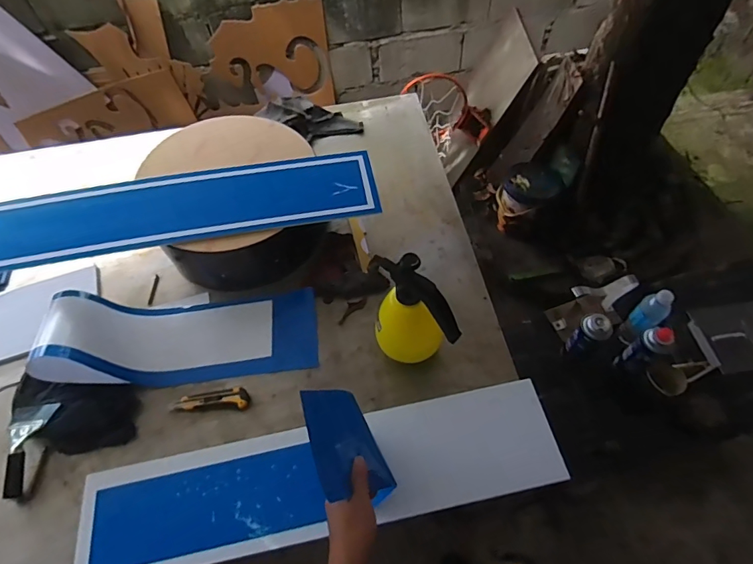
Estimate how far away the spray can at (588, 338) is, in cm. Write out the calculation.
Edge pixels: (605, 315), (571, 357)
Physical span ≈ 12.8 cm
Apparent span = √((605 - 571)² + (357 - 315)²) = 54 px
Focal length ≈ 440 px
Depth = focal length · physical span / apparent span = 440 · 12.8 / 54 = 104.3 cm
